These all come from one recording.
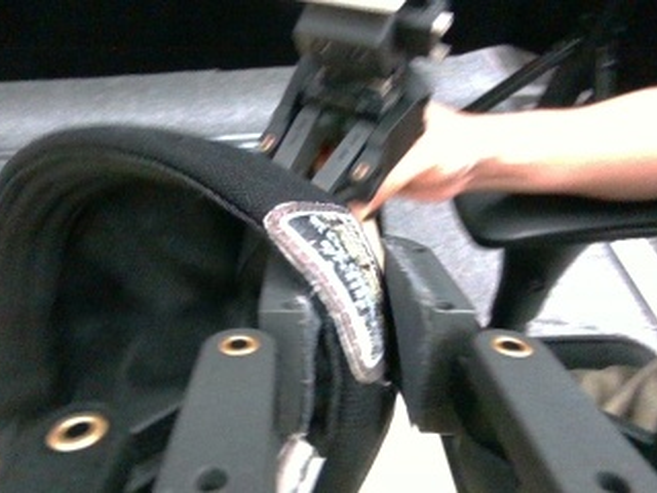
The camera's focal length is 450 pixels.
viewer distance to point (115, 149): 10.7 cm.
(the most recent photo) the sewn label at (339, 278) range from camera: 8.7 cm.
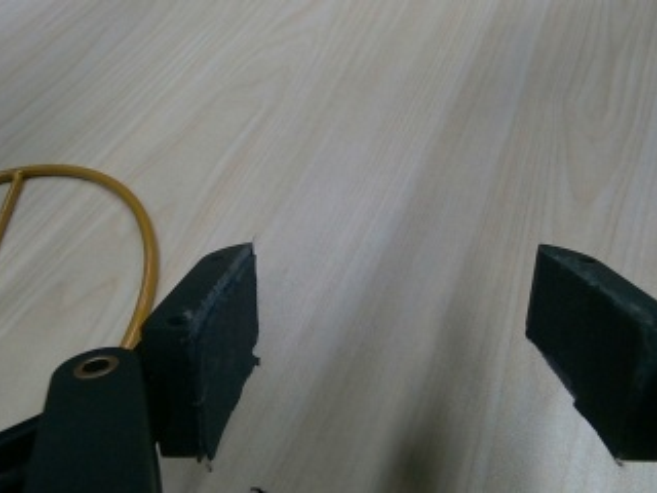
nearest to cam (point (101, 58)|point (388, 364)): Point (388, 364).
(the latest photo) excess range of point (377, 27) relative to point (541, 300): 16.2 cm.
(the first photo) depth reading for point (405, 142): 23.1 cm.
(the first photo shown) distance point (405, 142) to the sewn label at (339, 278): 16.0 cm.
